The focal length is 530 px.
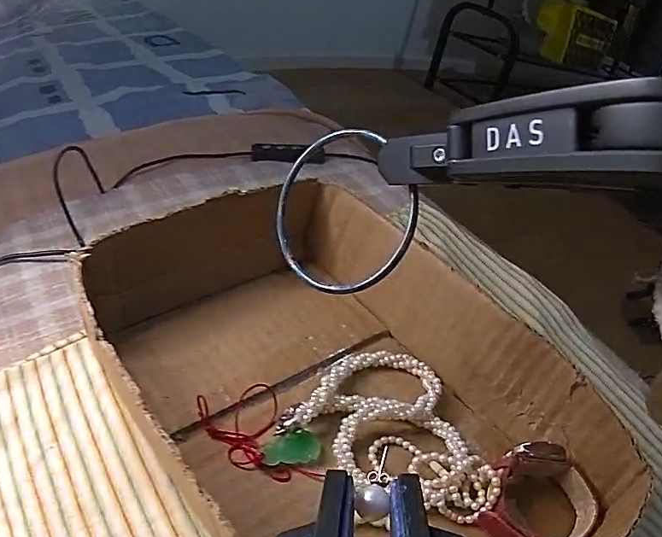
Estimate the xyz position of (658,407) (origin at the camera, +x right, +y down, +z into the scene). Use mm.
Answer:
(85, 33, 114)

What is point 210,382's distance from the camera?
0.260 metres

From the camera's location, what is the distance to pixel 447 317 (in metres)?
0.282

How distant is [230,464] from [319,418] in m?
0.052

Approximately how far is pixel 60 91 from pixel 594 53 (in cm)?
204.2

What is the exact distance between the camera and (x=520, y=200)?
4.260ft

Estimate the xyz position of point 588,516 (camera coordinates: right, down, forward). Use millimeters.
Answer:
(125, 117, 212)

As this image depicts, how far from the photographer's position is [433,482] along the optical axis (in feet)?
0.722

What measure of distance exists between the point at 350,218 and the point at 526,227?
0.979 meters

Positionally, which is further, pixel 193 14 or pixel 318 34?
pixel 318 34

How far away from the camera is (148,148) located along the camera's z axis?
1.529ft

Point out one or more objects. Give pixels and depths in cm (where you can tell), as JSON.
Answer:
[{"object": "green charm", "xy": [293, 448], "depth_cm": 23.5}, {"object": "watch", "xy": [536, 499], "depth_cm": 23.0}, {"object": "box", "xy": [571, 363]}, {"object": "tiny pearl earring", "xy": [372, 499]}, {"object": "thin bangle", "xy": [344, 209]}]

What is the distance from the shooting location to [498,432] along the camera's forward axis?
0.263 metres

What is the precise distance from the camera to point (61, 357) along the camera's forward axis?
261 millimetres

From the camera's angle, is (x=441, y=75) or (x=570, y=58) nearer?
(x=570, y=58)

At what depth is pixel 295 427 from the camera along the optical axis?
0.244 m

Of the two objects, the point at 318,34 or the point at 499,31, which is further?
the point at 499,31
